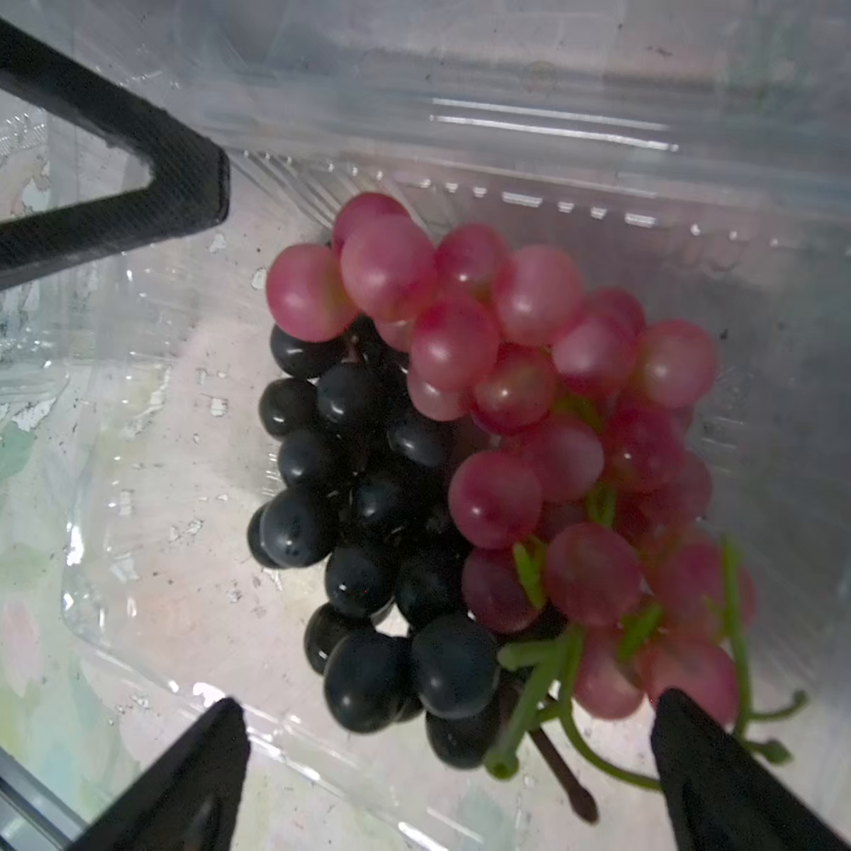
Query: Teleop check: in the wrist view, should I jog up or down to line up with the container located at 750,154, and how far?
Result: 93 mm up.
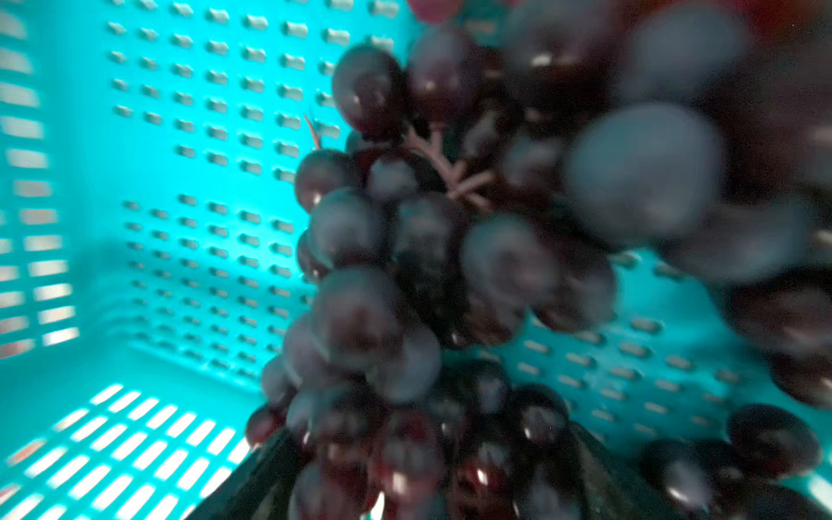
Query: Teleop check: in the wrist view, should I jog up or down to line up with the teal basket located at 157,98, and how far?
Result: 92 mm up.
